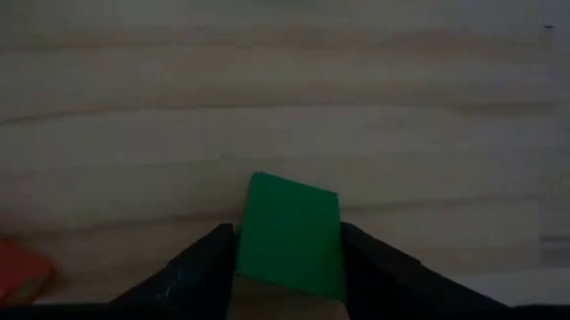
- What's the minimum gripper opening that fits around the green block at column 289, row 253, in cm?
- Around 3.0 centimetres, I'd say.
